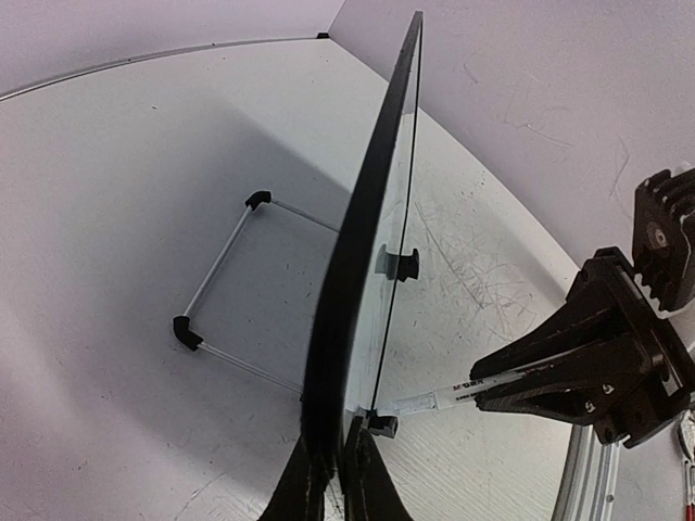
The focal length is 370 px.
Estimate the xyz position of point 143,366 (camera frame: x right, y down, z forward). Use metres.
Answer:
(-0.126, 0.073, 0.209)

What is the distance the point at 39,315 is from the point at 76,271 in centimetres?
4.3

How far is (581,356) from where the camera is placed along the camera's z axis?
137mm

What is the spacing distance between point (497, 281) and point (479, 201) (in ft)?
0.514

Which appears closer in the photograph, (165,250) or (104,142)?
(165,250)

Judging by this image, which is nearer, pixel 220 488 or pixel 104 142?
pixel 220 488

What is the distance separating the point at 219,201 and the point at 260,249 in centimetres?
5.9

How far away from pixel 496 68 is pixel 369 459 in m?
0.689

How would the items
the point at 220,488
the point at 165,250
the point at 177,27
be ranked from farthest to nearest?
the point at 177,27 > the point at 165,250 > the point at 220,488

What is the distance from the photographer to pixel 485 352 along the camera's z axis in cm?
36.0

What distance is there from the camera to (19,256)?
19.8cm

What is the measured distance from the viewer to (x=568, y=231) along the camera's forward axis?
24.49 inches

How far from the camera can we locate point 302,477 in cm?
6.7

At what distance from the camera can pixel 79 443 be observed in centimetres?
16.1

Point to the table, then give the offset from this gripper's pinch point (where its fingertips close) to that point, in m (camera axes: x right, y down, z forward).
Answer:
(130,217), offset (-0.166, -0.081, 0.169)

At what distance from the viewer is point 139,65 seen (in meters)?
0.374

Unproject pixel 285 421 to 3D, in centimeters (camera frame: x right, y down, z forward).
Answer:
(-3.6, 11.4, 23.2)

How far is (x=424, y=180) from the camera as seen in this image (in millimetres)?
496
